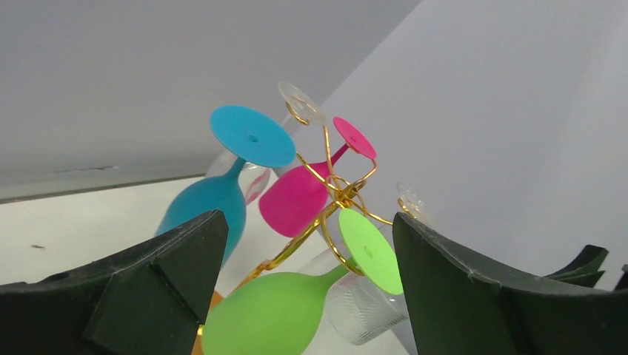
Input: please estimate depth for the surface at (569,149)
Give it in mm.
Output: Roughly 674 mm from the viewpoint.
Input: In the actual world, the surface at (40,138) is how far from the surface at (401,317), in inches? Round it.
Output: It's about 19 in.
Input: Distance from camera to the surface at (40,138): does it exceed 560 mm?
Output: no
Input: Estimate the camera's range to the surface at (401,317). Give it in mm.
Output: 308 mm from the camera.
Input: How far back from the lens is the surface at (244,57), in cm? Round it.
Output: Estimated at 53 cm.
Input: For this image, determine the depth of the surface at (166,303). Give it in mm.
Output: Approximately 93 mm.
